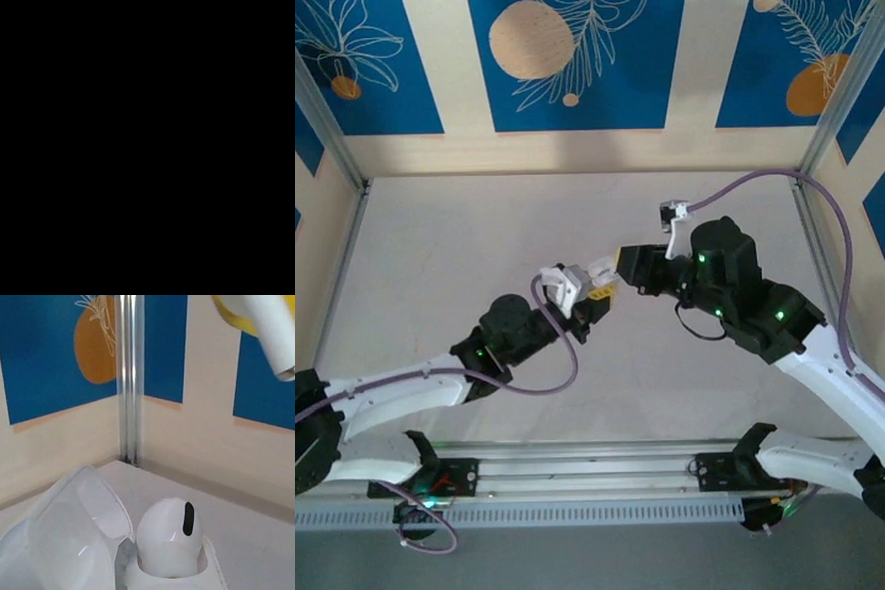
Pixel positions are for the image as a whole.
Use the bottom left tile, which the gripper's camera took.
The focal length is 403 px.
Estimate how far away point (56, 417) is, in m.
0.722
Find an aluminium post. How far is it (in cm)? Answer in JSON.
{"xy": [132, 344], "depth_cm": 79.0}
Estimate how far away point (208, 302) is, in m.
0.680
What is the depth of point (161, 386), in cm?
80.4
